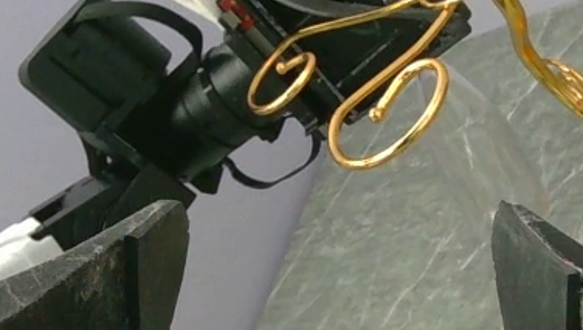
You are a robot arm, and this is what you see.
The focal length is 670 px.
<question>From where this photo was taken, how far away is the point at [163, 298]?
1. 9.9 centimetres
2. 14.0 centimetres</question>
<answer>2.</answer>
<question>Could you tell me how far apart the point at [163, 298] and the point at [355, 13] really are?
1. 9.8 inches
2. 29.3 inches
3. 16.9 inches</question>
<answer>1.</answer>
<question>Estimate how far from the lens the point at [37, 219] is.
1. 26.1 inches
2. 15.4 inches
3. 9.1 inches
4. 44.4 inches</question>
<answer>2.</answer>
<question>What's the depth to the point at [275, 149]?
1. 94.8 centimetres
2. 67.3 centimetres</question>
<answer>1.</answer>
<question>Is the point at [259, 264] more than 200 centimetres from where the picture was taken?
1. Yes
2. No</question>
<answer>2.</answer>
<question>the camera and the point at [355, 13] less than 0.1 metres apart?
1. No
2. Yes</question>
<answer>1.</answer>
